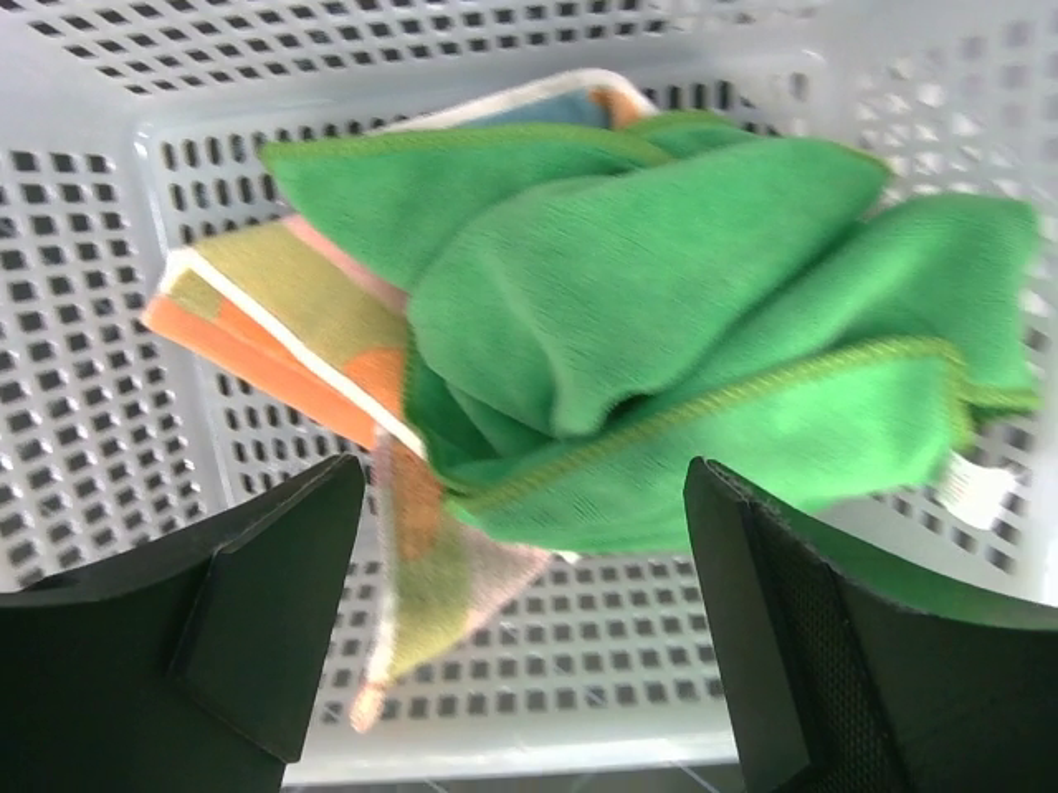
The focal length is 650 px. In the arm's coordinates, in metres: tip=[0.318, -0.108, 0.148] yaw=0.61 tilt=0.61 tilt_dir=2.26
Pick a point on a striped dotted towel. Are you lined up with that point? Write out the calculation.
Striped dotted towel: pixel (283, 316)
Where the gripper would land, going straight down: (532, 403)
Error right in the picture ≈ -0.094 m
Error up in the picture ≈ 0.022 m
Picture right, in the arm's axes = (cos(yaw), sin(yaw)) = (cos(0.61), sin(0.61)) = (0.820, 0.573)
Picture up, in the arm's axes = (-sin(yaw), cos(yaw)) = (-0.573, 0.820)
Move = error right · picture right + error up · picture up = -0.094 · (0.820, 0.573) + 0.022 · (-0.573, 0.820) = (-0.090, -0.036) m
New position = tip + move = (0.318, -0.108) + (-0.090, -0.036) = (0.228, -0.144) m
Distance to move = √((-0.090)² + (-0.036)²) = 0.097 m
Lined up (within 0.02 m)? 0.097 ≥ 0.02, so no
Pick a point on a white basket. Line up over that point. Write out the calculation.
White basket: pixel (100, 415)
Where the gripper would land, going straight down: (532, 403)
Error right in the picture ≈ -0.162 m
Error up in the picture ≈ -0.014 m
Picture right, in the arm's axes = (cos(yaw), sin(yaw)) = (cos(0.61), sin(0.61)) = (0.820, 0.573)
Picture up, in the arm's axes = (-sin(yaw), cos(yaw)) = (-0.573, 0.820)
Move = error right · picture right + error up · picture up = -0.162 · (0.820, 0.573) + (-0.014) · (-0.573, 0.820) = (-0.125, -0.104) m
New position = tip + move = (0.318, -0.108) + (-0.125, -0.104) = (0.193, -0.212) m
Distance to move = √((-0.125)² + (-0.104)²) = 0.163 m
Lined up before the move (within 0.02 m)? 0.163 ≥ 0.02, so no
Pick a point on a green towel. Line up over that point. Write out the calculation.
Green towel: pixel (662, 331)
Where the gripper would land, going straight down: (532, 403)
Error right in the picture ≈ 0.037 m
Error up in the picture ≈ 0.028 m
Picture right, in the arm's axes = (cos(yaw), sin(yaw)) = (cos(0.61), sin(0.61)) = (0.820, 0.573)
Picture up, in the arm's axes = (-sin(yaw), cos(yaw)) = (-0.573, 0.820)
Move = error right · picture right + error up · picture up = 0.037 · (0.820, 0.573) + 0.028 · (-0.573, 0.820) = (0.014, 0.044) m
New position = tip + move = (0.318, -0.108) + (0.014, 0.044) = (0.332, -0.064) m
Distance to move = √(0.014² + 0.044²) = 0.046 m
Lined up before the move (within 0.02 m)? 0.046 ≥ 0.02, so no
